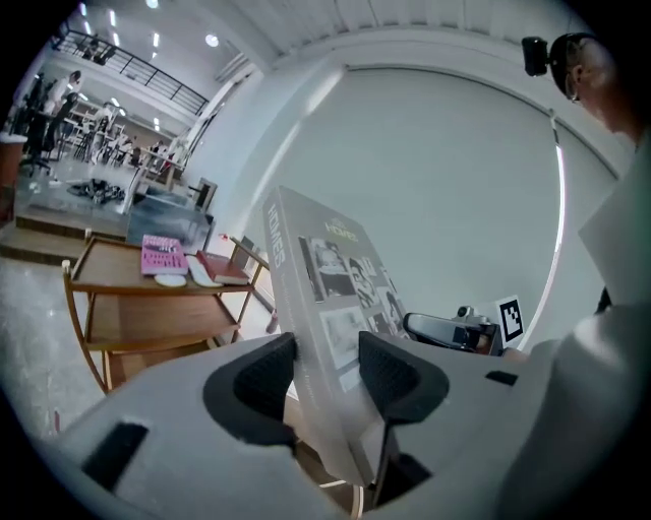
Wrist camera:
Q1. Camera-to-surface at (202, 257) range, in centimeters?
A1. 54.6 centimeters

Q2. Camera-to-book near (323, 288) range, in centimeters?
A2. 10.5 centimeters

Q3. Camera-to-surface at (372, 351) range, in centimeters?
A3. 7.8 centimeters

Q4. Camera-to-surface at (264, 177) range, in centimeters?
A4. 99.2 centimeters

Q5. Camera-to-surface at (189, 184) range, in centimeters?
A5. 145.2 centimeters

Q6. Camera-to-surface at (364, 271) range, in centimeters?
A6. 13.9 centimeters

Q7. Is the camera more than 60 centimeters away from the surface at (286, 146)? (yes/no)
A7. yes

